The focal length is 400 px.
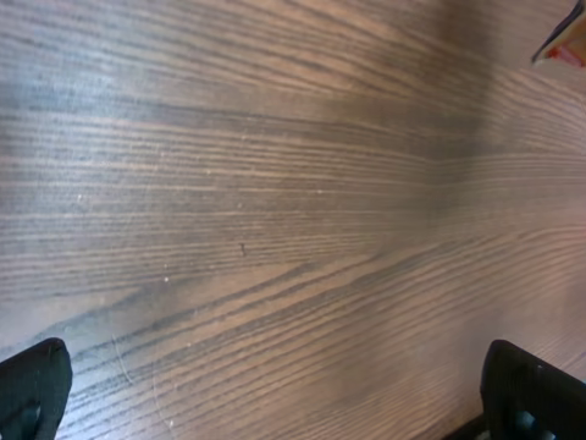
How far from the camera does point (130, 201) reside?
0.19 meters

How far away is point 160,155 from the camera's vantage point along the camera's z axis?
0.634ft

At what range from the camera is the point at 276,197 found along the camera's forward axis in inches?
9.46

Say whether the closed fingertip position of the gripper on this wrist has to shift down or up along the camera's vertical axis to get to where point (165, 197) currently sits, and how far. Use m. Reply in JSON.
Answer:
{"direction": "up", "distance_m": 0.045}

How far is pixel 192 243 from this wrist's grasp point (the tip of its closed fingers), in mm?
127

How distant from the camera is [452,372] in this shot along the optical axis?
0.40m

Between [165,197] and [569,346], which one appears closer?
[165,197]

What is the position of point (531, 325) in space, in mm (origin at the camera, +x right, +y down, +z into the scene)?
(294, 130, 504)

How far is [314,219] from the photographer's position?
26.2 centimetres

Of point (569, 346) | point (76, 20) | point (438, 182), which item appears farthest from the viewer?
point (569, 346)

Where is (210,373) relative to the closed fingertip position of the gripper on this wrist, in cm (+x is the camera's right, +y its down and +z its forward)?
(-4.2, 5.6, 13.4)

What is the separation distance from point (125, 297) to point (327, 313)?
14.3cm

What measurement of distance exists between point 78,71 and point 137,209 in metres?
0.07

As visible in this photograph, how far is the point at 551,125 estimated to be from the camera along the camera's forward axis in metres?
0.46

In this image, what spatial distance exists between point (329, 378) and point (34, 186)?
0.750 feet

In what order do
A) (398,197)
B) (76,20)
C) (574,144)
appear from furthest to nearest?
(574,144) > (398,197) > (76,20)

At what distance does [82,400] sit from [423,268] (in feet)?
0.89

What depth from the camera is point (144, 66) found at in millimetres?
183

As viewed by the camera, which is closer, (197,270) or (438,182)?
(197,270)

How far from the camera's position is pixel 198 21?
0.20 m

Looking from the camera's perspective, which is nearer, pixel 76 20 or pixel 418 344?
pixel 76 20

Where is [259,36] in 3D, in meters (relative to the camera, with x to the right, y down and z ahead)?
(-0.019, -0.101, 0.218)

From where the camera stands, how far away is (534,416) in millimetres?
80

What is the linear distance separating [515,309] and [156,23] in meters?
0.47

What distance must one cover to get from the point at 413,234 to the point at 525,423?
0.829 ft

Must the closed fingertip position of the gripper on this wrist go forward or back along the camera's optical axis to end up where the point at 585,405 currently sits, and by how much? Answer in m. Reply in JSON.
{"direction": "back", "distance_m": 0.027}

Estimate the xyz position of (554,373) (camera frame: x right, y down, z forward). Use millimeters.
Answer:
(50, 30, 79)
